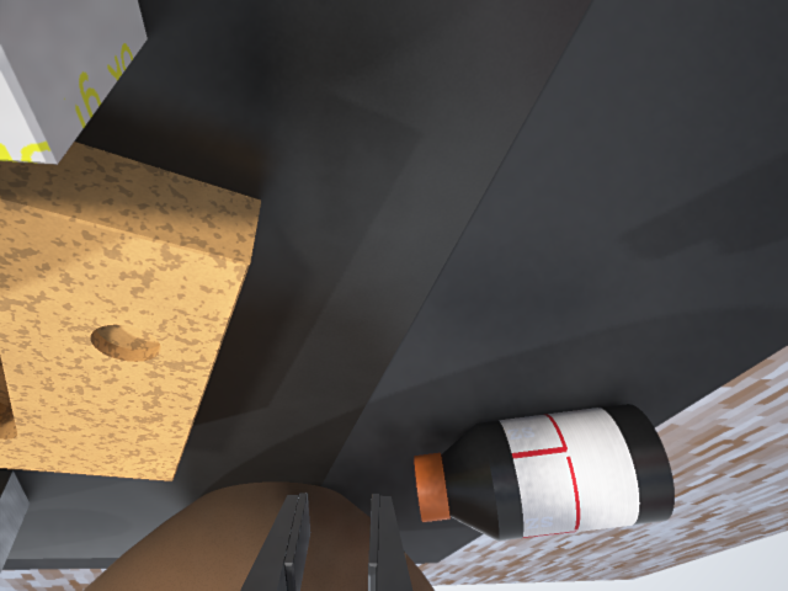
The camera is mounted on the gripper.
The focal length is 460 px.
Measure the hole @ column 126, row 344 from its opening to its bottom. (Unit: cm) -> 0.4 centimetres
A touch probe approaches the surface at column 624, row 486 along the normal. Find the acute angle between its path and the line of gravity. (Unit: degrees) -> 51 deg
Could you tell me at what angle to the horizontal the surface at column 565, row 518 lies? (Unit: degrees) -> 24 deg
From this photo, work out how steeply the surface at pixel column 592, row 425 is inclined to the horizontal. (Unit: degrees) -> 67 deg
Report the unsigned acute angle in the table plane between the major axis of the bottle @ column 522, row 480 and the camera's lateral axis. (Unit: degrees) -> 7 deg
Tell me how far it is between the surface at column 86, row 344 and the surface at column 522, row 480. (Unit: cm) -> 17.0 centimetres
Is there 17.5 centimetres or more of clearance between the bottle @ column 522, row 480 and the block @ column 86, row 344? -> Nope
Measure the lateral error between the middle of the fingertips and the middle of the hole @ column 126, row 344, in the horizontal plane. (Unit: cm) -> 6.8 centimetres
